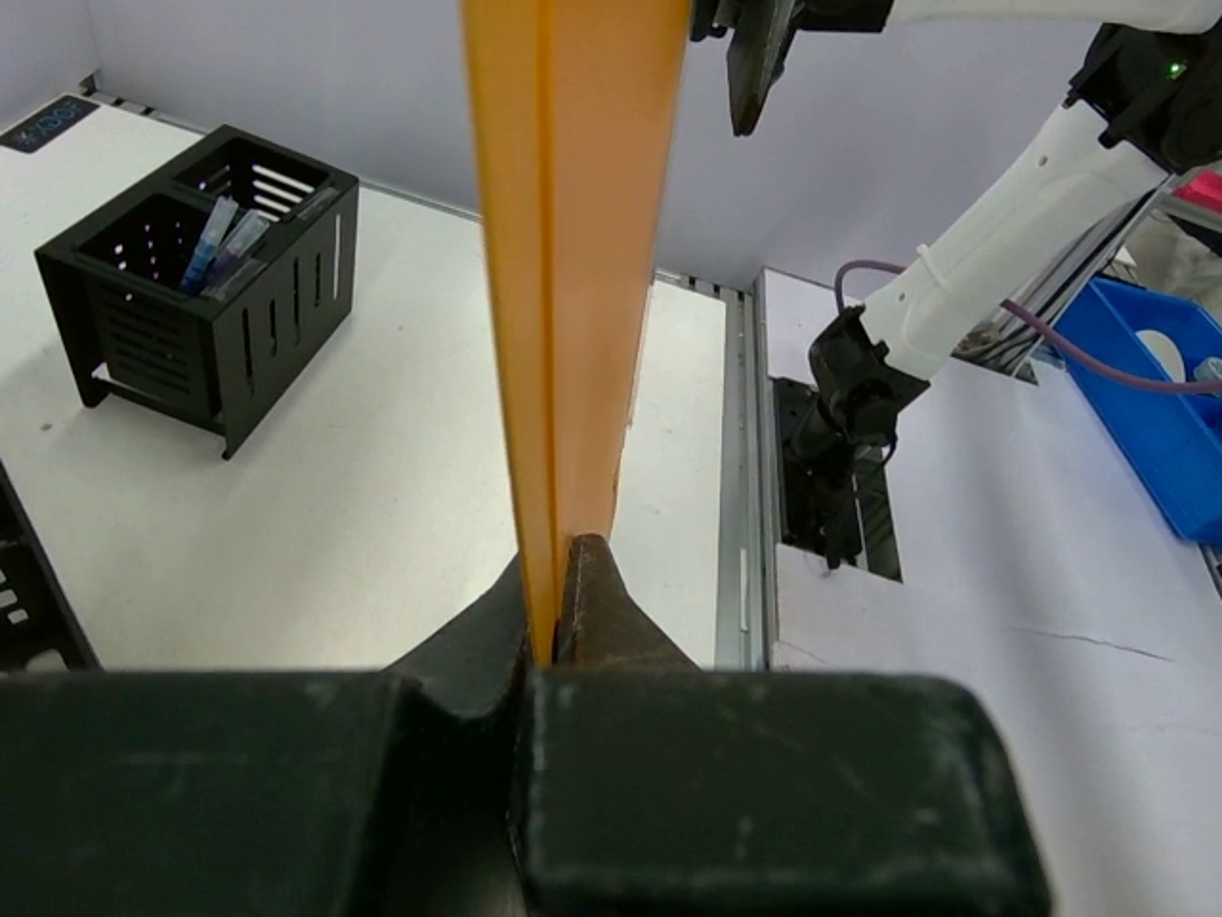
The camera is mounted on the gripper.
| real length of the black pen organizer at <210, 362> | 230mm |
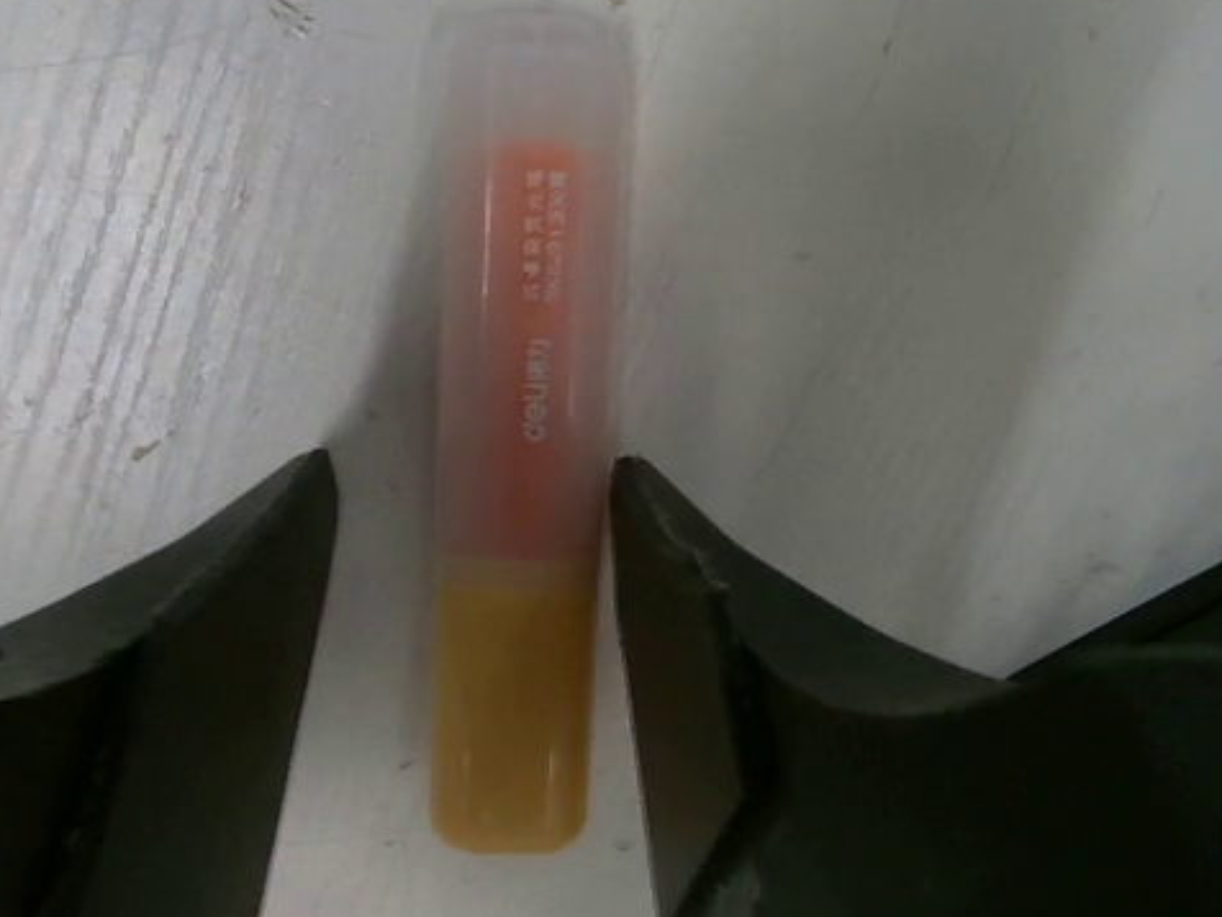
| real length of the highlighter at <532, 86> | 119mm |
